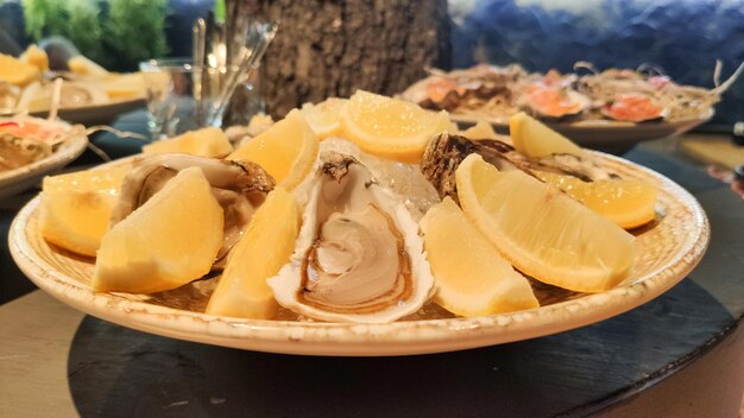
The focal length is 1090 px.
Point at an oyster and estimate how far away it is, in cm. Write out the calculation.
Location: (499, 157)
Endpoints: (421, 159), (616, 176)
Apparent size = sqrt((616 - 421)^2 + (176 - 159)^2) = 196 px
Real size ≈ 9.2 cm
Depth = focal length * real size / apparent size = 1090 * 9.2 / 196 = 51.2 cm
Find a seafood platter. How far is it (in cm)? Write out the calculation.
Location: (361, 233)
Endpoints: (10, 238), (708, 233)
Apparent size = sqrt((708 - 10)^2 + (238 - 233)^2) = 698 px
Real size ≈ 29.6 cm
Depth = focal length * real size / apparent size = 1090 * 29.6 / 698 = 46.2 cm
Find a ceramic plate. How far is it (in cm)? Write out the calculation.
Location: (395, 339)
Endpoints: (48, 291), (699, 258)
Apparent size = sqrt((699 - 48)^2 + (291 - 258)^2) = 652 px
Real size ≈ 24.3 cm
Depth = focal length * real size / apparent size = 1090 * 24.3 / 652 = 40.6 cm
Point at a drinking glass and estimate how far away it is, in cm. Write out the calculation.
Location: (171, 97)
Endpoints: (165, 58), (177, 134)
Apparent size = sqrt((177 - 165)^2 + (134 - 58)^2) = 77 px
Real size ≈ 6.3 cm
Depth = focal length * real size / apparent size = 1090 * 6.3 / 77 = 89.2 cm
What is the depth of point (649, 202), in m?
0.522
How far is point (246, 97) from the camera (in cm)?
98.6
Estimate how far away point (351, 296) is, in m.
0.420
